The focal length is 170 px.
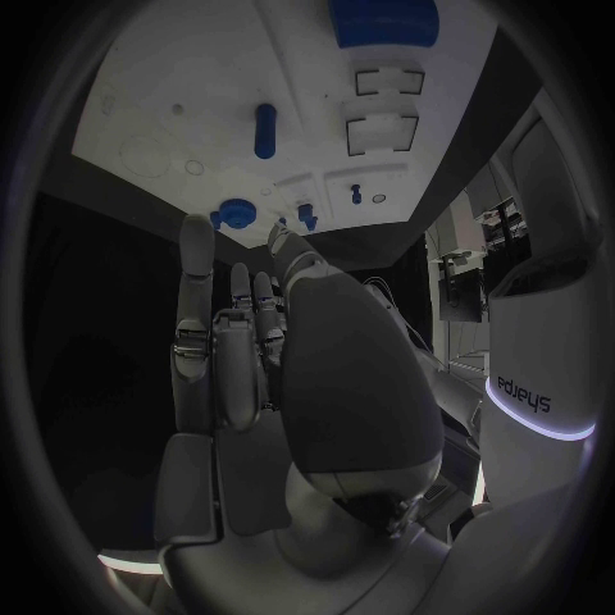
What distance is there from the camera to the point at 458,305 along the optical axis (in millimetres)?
1177

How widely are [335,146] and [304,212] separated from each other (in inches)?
4.05

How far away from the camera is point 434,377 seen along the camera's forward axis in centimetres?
44.1

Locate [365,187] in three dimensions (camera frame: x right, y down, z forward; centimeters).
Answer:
(8.8, -13.5, 21.2)

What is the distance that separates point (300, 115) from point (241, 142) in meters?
0.06

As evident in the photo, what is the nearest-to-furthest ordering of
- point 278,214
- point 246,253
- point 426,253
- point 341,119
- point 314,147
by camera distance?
1. point 341,119
2. point 314,147
3. point 278,214
4. point 246,253
5. point 426,253

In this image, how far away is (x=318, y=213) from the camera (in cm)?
28.0

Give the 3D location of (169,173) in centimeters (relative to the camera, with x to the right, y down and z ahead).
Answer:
(-16.0, -12.8, 14.6)

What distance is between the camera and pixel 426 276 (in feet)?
3.89

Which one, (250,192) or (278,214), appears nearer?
(250,192)

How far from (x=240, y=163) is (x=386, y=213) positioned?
256 millimetres

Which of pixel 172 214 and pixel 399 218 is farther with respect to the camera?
pixel 399 218

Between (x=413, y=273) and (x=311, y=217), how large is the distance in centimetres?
129.0

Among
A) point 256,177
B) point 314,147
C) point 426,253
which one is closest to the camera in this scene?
point 314,147

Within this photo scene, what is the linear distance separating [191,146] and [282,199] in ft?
0.47

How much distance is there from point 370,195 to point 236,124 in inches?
7.77

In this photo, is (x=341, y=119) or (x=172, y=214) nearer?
(x=341, y=119)

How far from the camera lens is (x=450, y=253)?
1115 millimetres

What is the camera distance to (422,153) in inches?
5.79

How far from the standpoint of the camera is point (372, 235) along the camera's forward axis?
0.39m

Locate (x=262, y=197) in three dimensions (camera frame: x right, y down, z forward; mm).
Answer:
(-61, -131, 234)

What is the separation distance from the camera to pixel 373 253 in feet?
1.68

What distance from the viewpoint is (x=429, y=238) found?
127.1cm
